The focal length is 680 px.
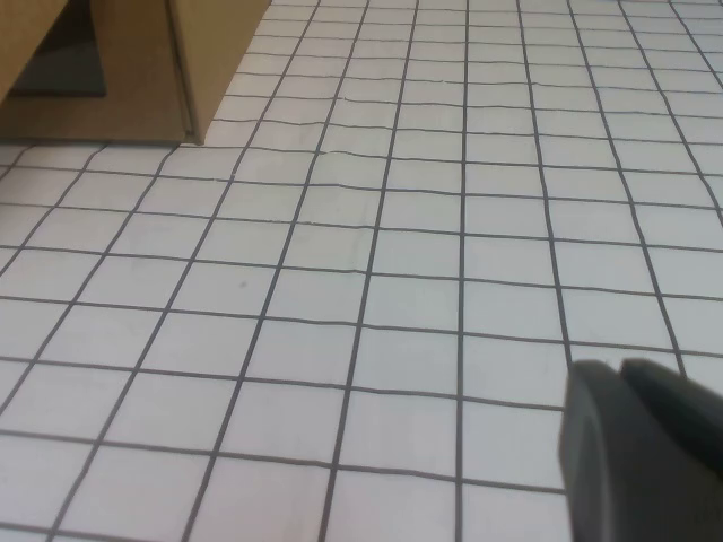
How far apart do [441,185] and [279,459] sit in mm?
214

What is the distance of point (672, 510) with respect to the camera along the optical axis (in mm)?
73

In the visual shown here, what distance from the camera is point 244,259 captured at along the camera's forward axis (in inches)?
14.40

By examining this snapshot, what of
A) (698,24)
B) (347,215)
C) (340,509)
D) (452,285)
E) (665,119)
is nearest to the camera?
(340,509)

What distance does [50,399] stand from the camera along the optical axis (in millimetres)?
294

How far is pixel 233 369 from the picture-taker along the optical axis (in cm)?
30.6

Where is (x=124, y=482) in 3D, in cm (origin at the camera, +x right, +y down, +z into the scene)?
(-8.7, 7.8, 26.2)

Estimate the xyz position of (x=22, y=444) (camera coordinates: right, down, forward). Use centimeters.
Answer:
(-13.3, 6.7, 27.7)

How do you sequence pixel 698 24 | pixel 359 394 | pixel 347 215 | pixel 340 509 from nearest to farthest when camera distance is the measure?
pixel 340 509
pixel 359 394
pixel 347 215
pixel 698 24

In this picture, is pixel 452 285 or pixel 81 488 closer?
pixel 81 488

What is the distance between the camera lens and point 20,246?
378 mm

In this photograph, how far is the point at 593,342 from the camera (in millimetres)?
315

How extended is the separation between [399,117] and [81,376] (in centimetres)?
28.6

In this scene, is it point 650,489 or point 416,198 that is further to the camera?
point 416,198

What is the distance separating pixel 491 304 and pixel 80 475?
0.648 feet

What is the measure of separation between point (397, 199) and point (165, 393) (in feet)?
0.601

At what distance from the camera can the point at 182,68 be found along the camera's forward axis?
424mm

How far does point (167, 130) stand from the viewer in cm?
44.9

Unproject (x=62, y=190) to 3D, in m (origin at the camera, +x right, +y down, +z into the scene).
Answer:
(-0.177, -0.054, 0.421)

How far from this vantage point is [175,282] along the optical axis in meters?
0.352

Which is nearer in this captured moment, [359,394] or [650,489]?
[650,489]

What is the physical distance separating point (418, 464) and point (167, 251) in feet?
0.612
